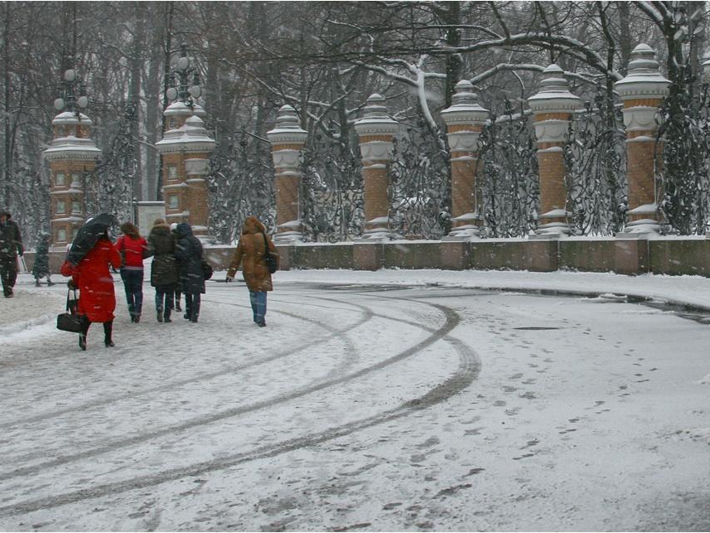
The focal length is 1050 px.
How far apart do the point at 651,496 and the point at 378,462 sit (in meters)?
1.48

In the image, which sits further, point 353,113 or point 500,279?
point 353,113

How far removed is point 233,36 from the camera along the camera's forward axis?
111ft

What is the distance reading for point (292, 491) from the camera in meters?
5.11

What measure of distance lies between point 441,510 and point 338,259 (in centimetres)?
2008

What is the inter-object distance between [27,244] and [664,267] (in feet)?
68.9

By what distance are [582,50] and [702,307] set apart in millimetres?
12689

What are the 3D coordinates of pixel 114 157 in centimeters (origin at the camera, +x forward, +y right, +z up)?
(2957, -673, 304)

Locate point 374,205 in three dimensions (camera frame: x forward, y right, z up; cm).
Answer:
(2408, 45, 140)

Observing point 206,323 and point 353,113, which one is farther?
point 353,113

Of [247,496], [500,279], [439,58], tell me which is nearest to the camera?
[247,496]

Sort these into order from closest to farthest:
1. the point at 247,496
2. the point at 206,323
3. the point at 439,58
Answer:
1. the point at 247,496
2. the point at 206,323
3. the point at 439,58

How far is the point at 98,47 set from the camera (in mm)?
47372

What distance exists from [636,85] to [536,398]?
12.7 m

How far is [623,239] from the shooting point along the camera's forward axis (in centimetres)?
1876

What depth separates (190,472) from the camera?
5.57 metres

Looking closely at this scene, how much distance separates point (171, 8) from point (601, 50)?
538 inches

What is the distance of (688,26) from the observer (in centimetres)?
2462

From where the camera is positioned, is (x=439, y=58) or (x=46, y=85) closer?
(x=439, y=58)

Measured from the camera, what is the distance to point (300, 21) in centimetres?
3282

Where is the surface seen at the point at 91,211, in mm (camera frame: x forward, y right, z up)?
(29632, -7399, 1536)

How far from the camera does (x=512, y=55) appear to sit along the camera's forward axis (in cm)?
3635

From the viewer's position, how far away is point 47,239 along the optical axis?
86.3 feet
